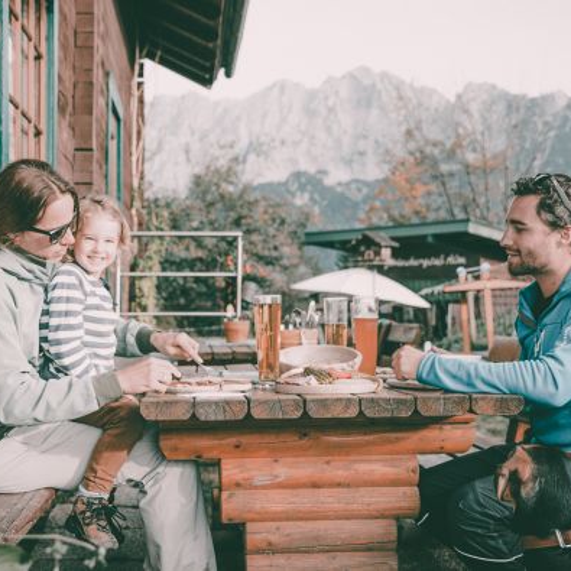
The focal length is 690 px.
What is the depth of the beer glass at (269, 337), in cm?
227.3
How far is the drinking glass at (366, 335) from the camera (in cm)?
245.7
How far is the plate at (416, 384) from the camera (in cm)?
226.8
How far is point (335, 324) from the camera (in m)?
2.576
